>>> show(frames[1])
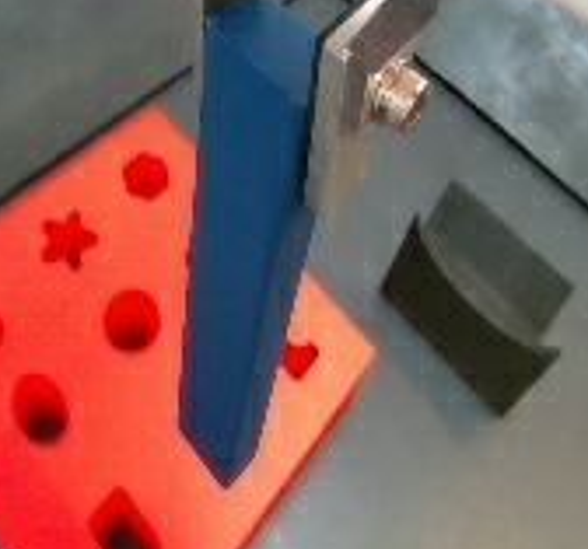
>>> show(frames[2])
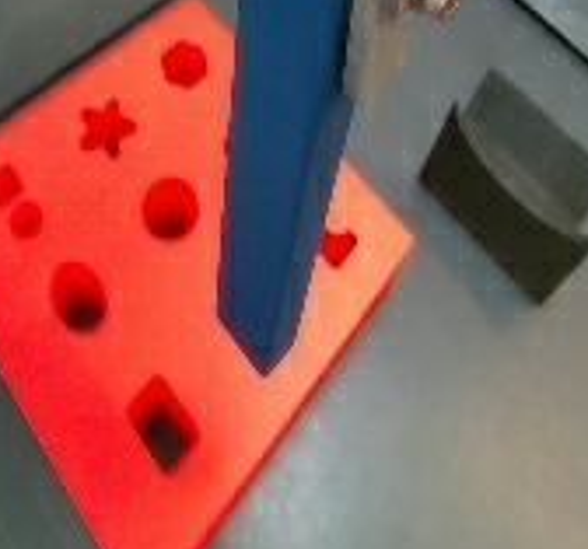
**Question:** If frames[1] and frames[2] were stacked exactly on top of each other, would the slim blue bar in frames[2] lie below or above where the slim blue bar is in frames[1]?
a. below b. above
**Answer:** b. above

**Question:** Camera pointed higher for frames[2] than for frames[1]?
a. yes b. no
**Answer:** b. no

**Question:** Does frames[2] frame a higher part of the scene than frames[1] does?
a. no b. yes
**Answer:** a. no

